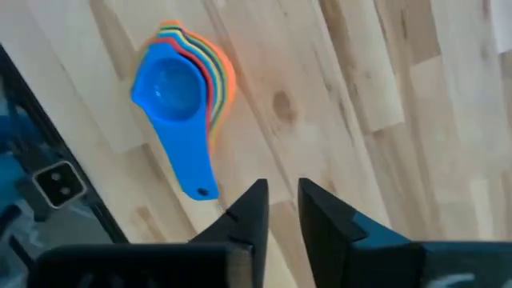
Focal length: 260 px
* **the blue handle near x=170, y=95 vertical alignment error from the gripper's centerline, hand camera:** up by 0.8 inches
* **sideways offset of the blue handle near x=170, y=95 from fingertips:** left by 3.3 inches
* **fingers to the blue handle near x=170, y=95 forward along the tool axis:** 4.3 inches
